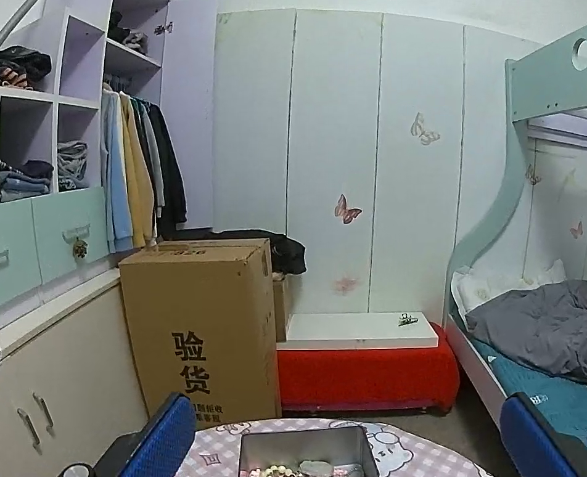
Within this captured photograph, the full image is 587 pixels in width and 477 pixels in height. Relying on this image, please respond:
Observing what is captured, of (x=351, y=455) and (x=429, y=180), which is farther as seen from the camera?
(x=429, y=180)

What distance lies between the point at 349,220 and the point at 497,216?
27.31 inches

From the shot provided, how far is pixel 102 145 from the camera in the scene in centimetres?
116.2

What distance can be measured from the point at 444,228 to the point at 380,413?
0.895 metres

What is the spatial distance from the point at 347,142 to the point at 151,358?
1.169m

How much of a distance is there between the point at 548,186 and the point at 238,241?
1.454 meters

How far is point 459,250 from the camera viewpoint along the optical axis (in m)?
1.637

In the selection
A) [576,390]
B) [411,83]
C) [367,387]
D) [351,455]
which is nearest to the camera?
[351,455]

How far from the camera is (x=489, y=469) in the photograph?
1.076 metres

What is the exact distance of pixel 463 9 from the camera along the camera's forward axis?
4.770 feet

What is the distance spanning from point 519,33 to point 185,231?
185.0 cm

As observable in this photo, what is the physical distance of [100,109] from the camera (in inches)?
44.65

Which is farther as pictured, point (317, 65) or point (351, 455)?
point (317, 65)

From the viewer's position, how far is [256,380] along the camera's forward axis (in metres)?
1.115

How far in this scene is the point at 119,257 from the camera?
126.0cm

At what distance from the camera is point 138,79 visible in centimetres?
155.7

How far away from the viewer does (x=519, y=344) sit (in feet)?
3.699

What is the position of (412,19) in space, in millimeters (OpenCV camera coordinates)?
(502, -1035, 1491)

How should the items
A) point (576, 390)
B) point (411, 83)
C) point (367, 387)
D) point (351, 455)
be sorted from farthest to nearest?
1. point (411, 83)
2. point (367, 387)
3. point (576, 390)
4. point (351, 455)

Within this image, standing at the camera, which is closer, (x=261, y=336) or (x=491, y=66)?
(x=261, y=336)

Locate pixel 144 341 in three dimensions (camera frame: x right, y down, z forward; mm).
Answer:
(-480, 309, 1112)

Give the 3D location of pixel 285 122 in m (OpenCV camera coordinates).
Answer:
(-0.046, -0.515, 1.636)

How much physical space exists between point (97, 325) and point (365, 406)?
109.9 cm
